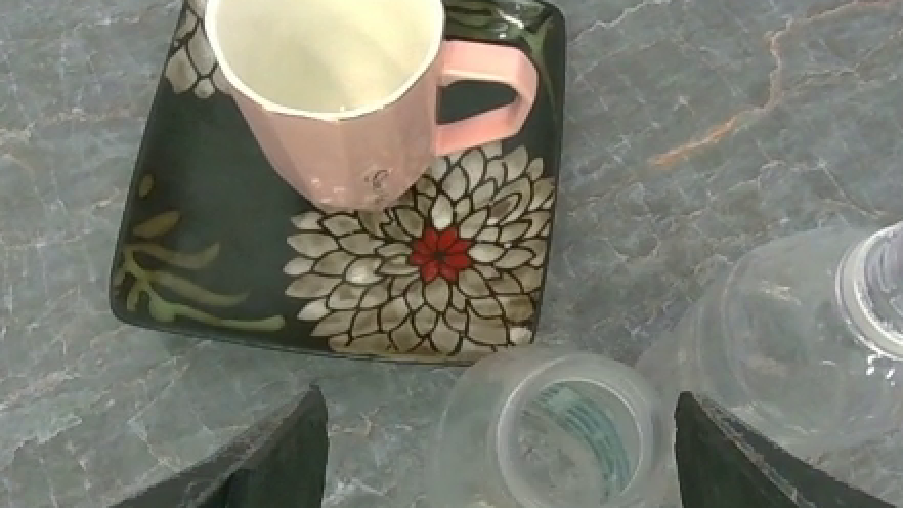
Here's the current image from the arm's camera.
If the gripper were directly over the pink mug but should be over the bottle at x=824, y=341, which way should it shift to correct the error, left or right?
Right.

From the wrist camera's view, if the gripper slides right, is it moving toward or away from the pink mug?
Away from.

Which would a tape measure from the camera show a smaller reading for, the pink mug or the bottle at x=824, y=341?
The bottle.

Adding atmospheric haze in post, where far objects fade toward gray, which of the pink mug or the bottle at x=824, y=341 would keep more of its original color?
The bottle.

